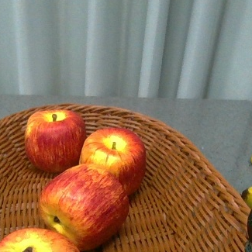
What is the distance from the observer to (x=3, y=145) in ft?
1.110

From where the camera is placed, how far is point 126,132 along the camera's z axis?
1.054ft

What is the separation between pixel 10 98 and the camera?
591mm

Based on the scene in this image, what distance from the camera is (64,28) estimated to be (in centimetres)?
61.0

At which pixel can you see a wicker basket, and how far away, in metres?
[185,216], 0.284 metres

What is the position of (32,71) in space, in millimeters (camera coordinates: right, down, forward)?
(-185, -107, 602)

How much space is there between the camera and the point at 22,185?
32.8 cm

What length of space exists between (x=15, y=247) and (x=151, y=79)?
512 millimetres

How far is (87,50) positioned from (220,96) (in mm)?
299

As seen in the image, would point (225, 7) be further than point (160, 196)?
Yes

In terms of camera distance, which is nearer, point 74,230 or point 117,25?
point 74,230

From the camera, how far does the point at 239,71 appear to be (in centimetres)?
66.1

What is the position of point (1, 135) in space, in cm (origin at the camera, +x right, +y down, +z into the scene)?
(-14.4, 1.0, 34.3)

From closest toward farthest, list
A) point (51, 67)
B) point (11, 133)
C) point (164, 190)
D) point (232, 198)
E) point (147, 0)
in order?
point (232, 198) < point (164, 190) < point (11, 133) < point (147, 0) < point (51, 67)

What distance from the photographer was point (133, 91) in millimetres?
666

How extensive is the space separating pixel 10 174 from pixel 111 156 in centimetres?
12.9

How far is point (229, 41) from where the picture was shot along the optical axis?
0.651 metres

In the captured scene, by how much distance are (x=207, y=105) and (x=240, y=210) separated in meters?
0.417
